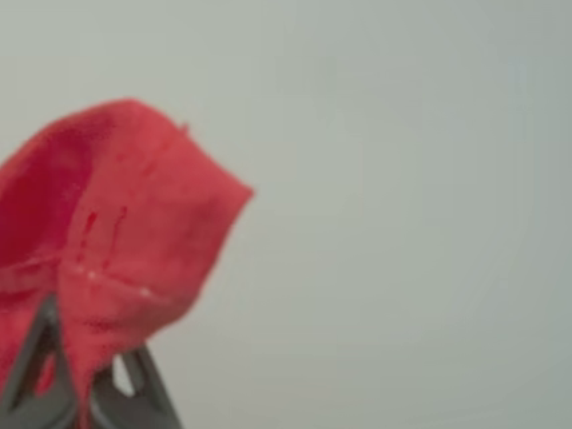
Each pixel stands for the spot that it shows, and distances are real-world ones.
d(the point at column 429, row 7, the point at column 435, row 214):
9.3 centimeters
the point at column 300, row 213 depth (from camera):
34.1 centimeters
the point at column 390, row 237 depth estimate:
34.5 centimeters
